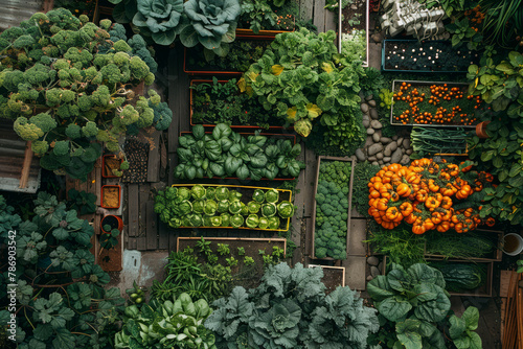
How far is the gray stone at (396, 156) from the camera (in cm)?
638.3
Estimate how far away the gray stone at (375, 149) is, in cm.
635.2
